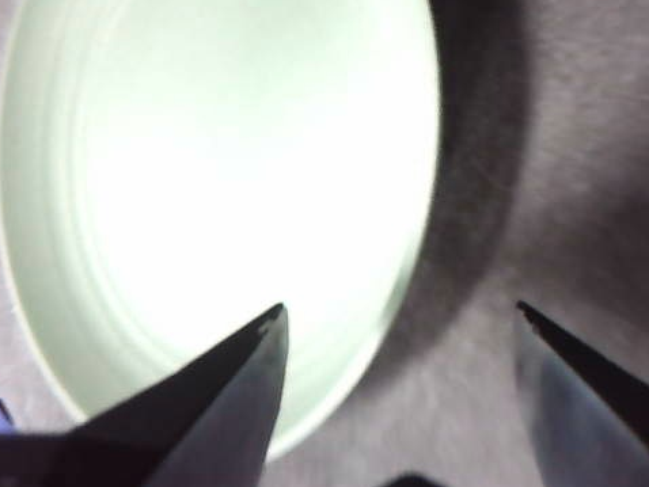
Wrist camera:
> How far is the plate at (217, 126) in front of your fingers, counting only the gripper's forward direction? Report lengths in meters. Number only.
0.094
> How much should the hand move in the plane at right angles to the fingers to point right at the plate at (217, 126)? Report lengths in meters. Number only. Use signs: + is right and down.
[-0.064, -0.019]
